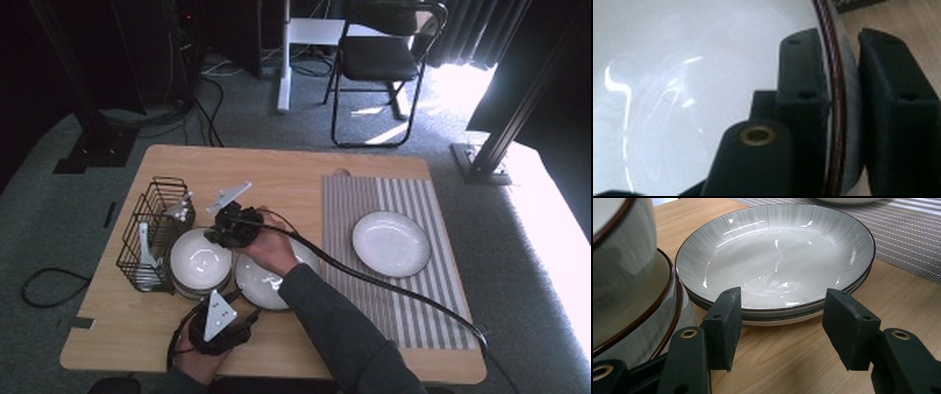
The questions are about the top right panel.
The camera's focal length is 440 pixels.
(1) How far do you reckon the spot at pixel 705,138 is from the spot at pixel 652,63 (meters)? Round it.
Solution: 0.04
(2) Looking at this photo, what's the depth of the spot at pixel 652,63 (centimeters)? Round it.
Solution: 18
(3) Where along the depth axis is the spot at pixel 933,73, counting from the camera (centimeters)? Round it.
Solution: 23
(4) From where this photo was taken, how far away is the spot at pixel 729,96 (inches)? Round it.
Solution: 6
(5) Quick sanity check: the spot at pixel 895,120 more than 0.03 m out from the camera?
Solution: Yes.
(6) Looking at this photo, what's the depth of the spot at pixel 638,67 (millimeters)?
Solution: 177
